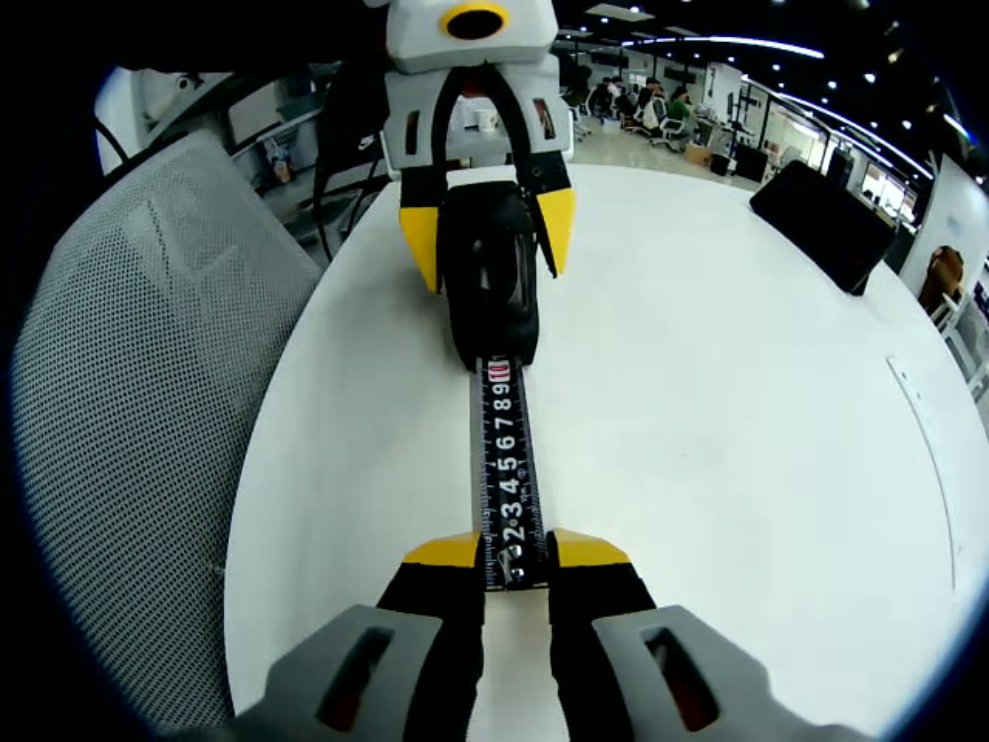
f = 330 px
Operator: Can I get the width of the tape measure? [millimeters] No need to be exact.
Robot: About 23 mm.
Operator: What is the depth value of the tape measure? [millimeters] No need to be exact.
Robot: The camera is 116 mm from the tape measure.
